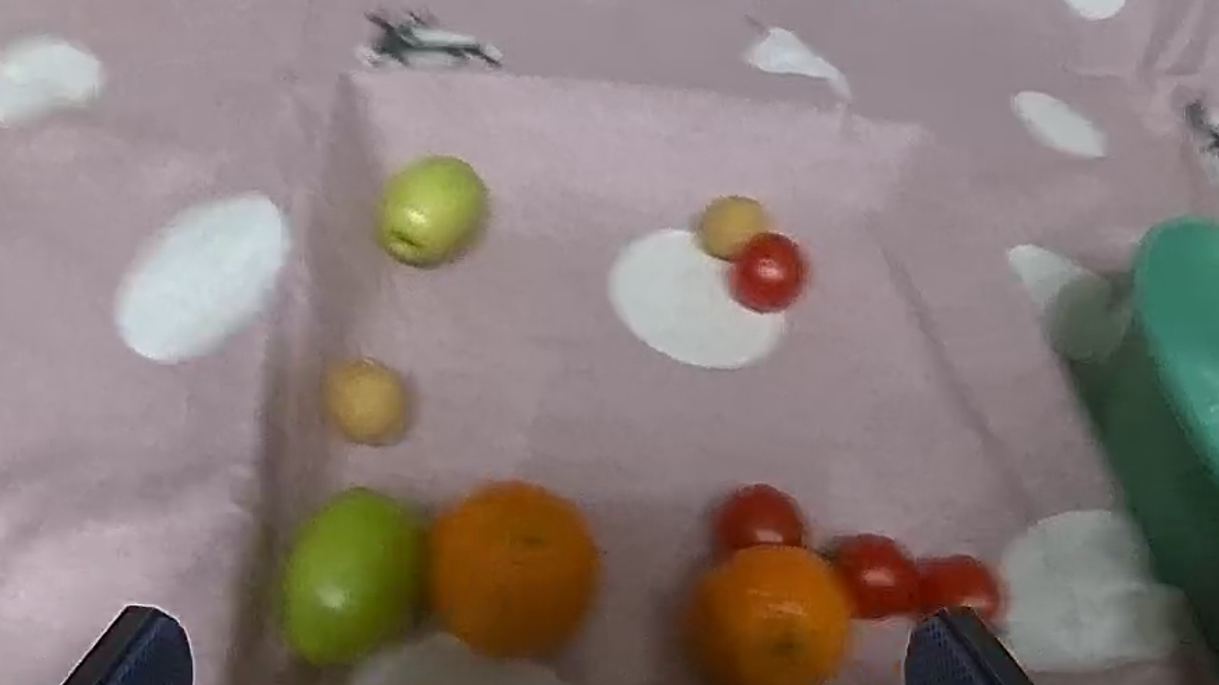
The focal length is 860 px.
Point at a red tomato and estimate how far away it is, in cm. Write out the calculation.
Location: (756, 515)
Endpoints: (713, 522), (801, 512)
Apparent size = √((801 − 713)² + (522 − 512)²) = 89 px
True size ≈ 2.7 cm
Depth = focal length × true size ÷ apparent size = 860 × 2.7 ÷ 89 = 26.1 cm
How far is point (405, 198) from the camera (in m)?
0.30
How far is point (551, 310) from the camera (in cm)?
31.5
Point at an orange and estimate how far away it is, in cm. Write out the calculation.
Location: (508, 553)
Endpoints: (513, 482), (513, 656)
Apparent size = 656 − 482 = 174 px
True size ≈ 4.5 cm
Depth = focal length × true size ÷ apparent size = 860 × 4.5 ÷ 174 = 22.2 cm
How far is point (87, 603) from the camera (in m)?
0.20
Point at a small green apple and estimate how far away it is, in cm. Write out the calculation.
Location: (438, 200)
Endpoints: (433, 156), (433, 265)
Apparent size = 265 − 156 = 109 px
True size ≈ 4.0 cm
Depth = focal length × true size ÷ apparent size = 860 × 4.0 ÷ 109 = 31.6 cm
